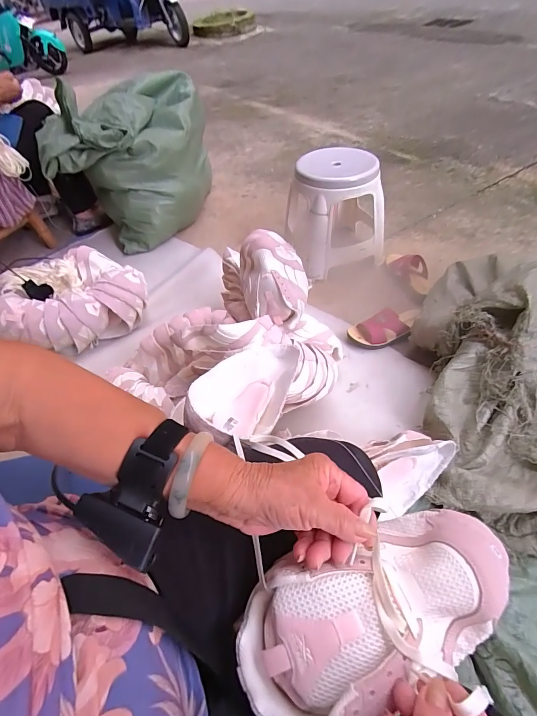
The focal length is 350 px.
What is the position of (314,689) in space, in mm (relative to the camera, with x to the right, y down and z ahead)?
(32, 234, 247)

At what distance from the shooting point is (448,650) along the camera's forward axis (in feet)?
0.864

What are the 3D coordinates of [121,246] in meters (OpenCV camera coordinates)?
(-0.560, -0.427, 1.338)

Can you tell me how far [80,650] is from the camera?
0.694 feet

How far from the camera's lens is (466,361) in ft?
2.476

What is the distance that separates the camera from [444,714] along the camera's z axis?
210 millimetres

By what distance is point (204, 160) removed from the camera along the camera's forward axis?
1426mm

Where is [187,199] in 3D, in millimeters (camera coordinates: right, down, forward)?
(-326, -639, 1408)

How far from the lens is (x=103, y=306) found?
0.976 m

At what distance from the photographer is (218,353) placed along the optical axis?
686 millimetres

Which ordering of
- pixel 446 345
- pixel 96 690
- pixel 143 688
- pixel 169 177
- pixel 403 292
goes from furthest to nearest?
pixel 169 177 → pixel 403 292 → pixel 446 345 → pixel 143 688 → pixel 96 690

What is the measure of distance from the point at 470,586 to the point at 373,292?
936 mm

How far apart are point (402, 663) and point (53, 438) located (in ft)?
0.962

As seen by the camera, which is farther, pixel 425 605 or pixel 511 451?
pixel 511 451

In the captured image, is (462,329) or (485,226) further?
(485,226)

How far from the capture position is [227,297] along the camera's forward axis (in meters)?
0.935

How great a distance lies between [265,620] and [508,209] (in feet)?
5.134

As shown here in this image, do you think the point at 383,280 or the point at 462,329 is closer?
the point at 462,329

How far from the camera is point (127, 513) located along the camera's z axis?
0.259 meters

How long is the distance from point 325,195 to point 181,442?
916mm

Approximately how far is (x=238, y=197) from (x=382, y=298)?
90.9cm

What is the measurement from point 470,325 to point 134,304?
0.863 m

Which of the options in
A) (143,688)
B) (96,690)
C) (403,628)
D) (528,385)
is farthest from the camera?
(528,385)
